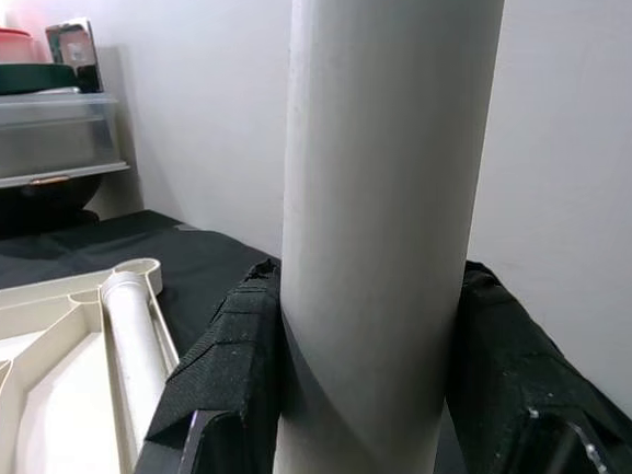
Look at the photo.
Along the camera's viewing axis, pixel column 314, row 242 is 2.8 inches out.
Pixel column 19, row 33 is at a depth of 37.1 inches.
The scene depth at pixel column 151, row 373 is 13.3 inches.
From where the picture was taken, pixel column 576, row 154 is about 14.6 inches away.
The distance from the camera to pixel column 404, row 36 comes out to 2.4 inches.
The distance between the lens and pixel column 410, row 137 is 2.5 inches.
The segment joining pixel column 314, row 242 and pixel column 19, row 33 has a length of 45.8 inches.
